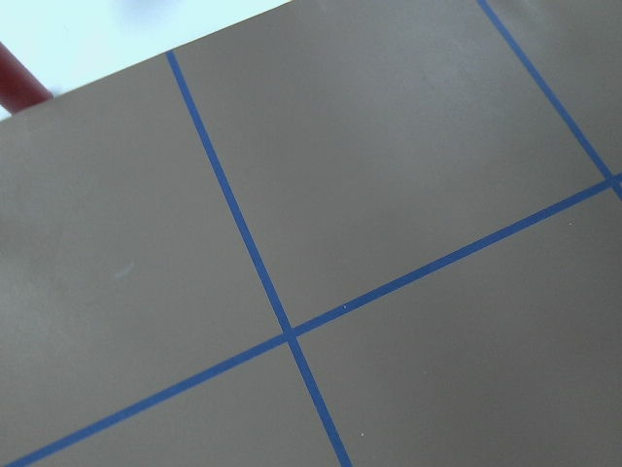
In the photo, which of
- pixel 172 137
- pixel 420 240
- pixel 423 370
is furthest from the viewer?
pixel 172 137

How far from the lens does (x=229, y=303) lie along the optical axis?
19.21 inches

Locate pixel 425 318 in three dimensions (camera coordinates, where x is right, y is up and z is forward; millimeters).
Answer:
(119, -86, 474)

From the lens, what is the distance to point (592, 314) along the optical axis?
0.467 metres

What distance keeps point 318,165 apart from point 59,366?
0.355m

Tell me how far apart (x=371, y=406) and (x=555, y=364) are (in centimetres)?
19.0

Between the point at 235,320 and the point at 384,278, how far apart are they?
0.165 metres

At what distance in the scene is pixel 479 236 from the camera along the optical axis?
1.629ft

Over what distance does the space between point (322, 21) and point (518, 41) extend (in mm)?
250

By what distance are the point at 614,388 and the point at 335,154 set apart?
14.88 inches

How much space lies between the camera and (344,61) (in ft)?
1.870

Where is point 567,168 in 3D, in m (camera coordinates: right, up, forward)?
(0.291, 0.077, 0.515)

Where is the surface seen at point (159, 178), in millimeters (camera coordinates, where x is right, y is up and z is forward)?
(-179, 68, 535)

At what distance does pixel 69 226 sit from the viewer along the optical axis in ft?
1.713

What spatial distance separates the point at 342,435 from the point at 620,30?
1.941 feet

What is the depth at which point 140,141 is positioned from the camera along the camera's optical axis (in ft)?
1.805

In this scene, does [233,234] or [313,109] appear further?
[313,109]

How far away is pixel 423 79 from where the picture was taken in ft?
1.829

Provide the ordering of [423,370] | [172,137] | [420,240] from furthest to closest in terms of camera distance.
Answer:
[172,137] → [420,240] → [423,370]

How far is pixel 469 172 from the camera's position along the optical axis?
51.9cm

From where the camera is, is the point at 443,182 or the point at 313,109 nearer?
the point at 443,182

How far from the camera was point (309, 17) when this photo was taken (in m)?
0.592

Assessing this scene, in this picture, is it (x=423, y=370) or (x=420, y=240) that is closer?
(x=423, y=370)
